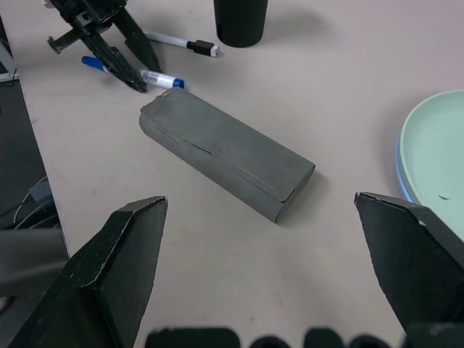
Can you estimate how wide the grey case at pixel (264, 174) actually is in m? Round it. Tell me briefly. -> It measures about 0.06 metres.
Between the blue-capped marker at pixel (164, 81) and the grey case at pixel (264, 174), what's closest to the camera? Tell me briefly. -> Closer: the grey case
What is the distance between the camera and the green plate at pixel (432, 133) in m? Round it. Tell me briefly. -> Estimated at 0.27 metres.
